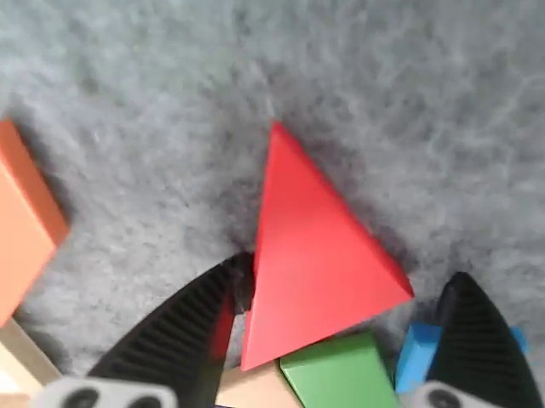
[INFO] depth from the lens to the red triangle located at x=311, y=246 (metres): 0.11
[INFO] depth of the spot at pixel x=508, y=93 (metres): 0.08
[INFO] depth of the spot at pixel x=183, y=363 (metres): 0.08
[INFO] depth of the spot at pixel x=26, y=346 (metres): 0.14
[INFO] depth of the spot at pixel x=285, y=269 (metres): 0.11
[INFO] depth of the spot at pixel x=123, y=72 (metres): 0.08
